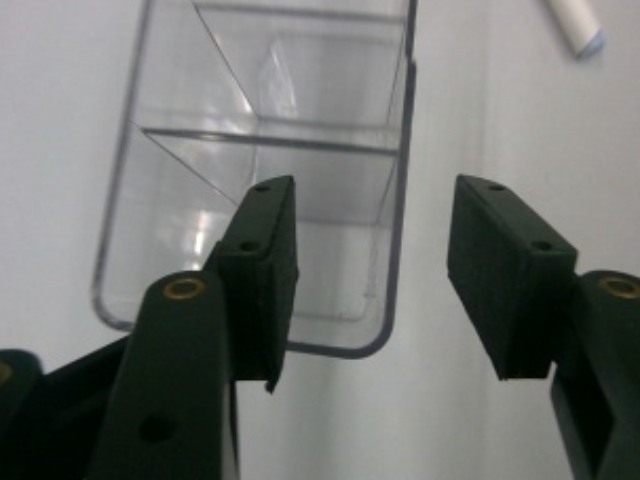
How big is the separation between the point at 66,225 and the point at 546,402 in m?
0.220

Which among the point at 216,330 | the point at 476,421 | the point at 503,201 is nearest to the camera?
the point at 216,330

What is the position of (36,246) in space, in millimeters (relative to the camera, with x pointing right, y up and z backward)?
(-128, -3, -213)

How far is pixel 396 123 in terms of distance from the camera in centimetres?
20.0

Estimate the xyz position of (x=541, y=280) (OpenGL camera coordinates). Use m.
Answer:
(0.037, -0.007, -0.075)

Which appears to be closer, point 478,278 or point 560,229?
point 478,278

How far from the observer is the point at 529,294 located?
0.251 feet

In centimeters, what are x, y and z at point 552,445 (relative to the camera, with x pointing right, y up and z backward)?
(9.3, -8.2, -17.8)

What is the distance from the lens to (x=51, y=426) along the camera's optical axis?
6.5 cm

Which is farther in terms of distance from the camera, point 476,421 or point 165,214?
point 165,214

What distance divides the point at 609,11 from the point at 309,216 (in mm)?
162

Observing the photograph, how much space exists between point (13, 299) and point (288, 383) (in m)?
0.130

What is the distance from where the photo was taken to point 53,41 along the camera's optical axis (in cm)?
22.3

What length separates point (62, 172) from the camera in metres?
0.215

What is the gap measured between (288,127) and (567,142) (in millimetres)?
122

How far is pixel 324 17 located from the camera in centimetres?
20.9

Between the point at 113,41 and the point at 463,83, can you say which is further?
the point at 113,41

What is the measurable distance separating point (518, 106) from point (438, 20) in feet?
0.176

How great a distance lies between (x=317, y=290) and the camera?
0.643 ft

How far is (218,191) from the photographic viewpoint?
20.6cm

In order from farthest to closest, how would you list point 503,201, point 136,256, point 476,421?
point 136,256, point 476,421, point 503,201

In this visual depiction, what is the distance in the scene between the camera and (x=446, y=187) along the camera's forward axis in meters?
0.195

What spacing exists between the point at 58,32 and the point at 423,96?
0.176 m
